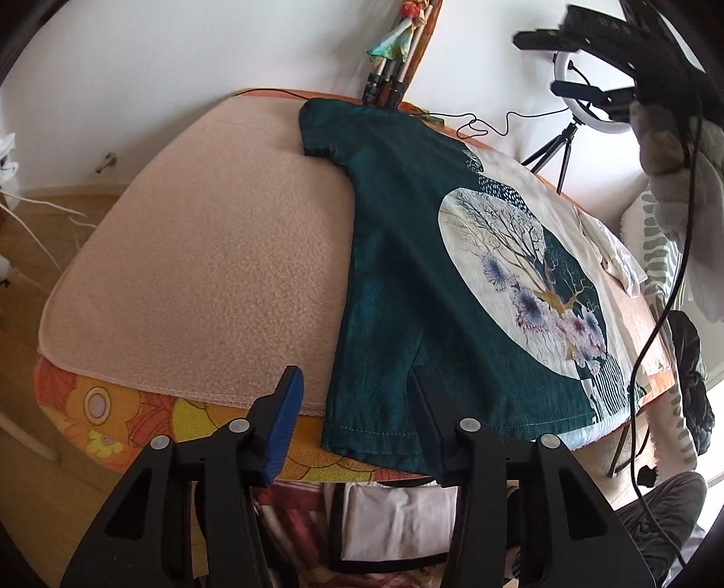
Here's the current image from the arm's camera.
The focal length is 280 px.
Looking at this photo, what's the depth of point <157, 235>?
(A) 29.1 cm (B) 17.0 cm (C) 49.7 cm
(B) 17.0 cm
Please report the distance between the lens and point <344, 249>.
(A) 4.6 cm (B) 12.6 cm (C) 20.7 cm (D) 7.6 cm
(C) 20.7 cm
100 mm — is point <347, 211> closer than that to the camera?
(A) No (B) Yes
(A) No
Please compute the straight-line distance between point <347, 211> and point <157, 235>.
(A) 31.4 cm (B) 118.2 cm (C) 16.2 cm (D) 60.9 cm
(C) 16.2 cm
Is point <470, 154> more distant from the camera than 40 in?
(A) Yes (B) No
(B) No
